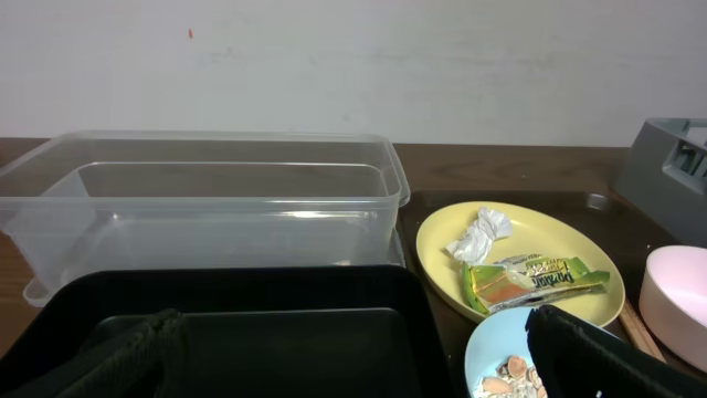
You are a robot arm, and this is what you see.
the spot at pixel column 383, row 380 z-depth: 10.0 inches
nearer the camera, the spot at pixel column 112, row 342 or the spot at pixel column 370, row 294: the spot at pixel column 112, row 342
white crumpled scrap (x, y): column 478, row 233
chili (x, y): chili not found
